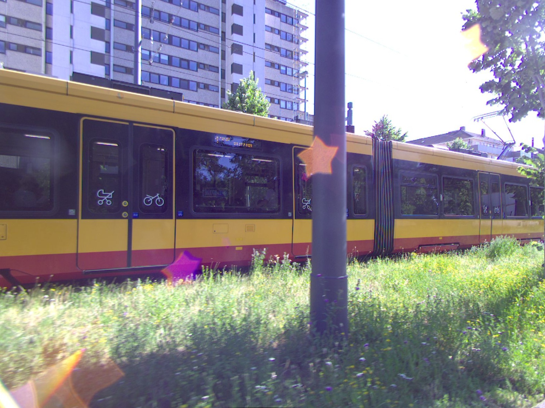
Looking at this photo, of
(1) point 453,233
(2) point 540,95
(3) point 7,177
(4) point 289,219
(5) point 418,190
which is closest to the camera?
(3) point 7,177

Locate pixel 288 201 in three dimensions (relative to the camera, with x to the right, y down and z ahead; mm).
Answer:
(342, -49, 7319)

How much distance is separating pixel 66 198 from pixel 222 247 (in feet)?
9.01

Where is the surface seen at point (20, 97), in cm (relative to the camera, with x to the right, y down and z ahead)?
(-369, -150, 484)

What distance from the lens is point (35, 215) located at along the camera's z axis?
4863mm

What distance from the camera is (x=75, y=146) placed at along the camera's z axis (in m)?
5.18

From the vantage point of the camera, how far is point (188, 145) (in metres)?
6.30

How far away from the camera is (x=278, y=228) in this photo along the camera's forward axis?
717cm

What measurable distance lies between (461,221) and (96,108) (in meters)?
10.9

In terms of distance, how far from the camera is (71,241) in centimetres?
511

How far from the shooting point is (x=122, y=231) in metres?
5.51

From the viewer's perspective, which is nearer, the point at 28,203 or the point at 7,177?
the point at 7,177

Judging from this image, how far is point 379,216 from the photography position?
8.88 meters

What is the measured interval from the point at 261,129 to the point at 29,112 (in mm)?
3972

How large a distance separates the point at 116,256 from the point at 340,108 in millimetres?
4335

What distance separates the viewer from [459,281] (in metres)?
5.92

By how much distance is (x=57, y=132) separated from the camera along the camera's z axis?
5054 millimetres

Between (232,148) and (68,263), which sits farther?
(232,148)

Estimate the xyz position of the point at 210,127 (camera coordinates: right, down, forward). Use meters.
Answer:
(-1.19, -1.42, 6.44)

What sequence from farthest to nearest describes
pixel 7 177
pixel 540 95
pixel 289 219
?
pixel 289 219 → pixel 540 95 → pixel 7 177

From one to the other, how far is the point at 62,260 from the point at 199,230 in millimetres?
2228

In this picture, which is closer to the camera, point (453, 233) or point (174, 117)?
point (174, 117)

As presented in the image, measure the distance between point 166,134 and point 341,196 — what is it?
4011 millimetres
